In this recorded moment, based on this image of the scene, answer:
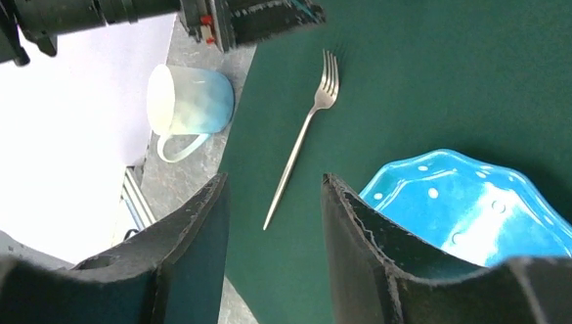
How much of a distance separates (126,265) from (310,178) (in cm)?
36.9

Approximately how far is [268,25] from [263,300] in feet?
1.097

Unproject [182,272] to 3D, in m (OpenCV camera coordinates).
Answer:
(-0.019, 0.020, 0.077)

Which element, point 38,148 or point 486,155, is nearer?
point 486,155

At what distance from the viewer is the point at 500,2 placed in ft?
0.895

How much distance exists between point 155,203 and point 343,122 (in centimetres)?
48.8

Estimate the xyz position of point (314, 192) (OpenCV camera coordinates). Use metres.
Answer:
(0.029, 0.030, 0.432)

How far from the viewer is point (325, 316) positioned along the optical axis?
428 mm

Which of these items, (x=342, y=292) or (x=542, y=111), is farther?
(x=542, y=111)

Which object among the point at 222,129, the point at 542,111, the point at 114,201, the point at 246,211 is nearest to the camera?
the point at 542,111

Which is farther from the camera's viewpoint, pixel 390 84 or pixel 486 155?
pixel 390 84

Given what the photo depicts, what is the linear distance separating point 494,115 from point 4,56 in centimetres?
32.7

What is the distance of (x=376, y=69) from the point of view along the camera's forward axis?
362mm

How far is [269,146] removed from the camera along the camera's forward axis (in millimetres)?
486

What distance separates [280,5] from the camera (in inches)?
11.44

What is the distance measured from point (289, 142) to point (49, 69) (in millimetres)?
505

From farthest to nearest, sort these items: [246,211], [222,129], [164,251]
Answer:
[222,129], [246,211], [164,251]

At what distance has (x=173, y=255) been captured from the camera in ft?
0.255

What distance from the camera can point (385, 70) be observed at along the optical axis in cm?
35.5

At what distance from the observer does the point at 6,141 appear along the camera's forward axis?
741 mm

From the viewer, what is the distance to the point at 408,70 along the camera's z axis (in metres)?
0.337

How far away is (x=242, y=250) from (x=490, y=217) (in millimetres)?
323

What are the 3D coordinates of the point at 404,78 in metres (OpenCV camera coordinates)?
(0.096, -0.068, 0.341)
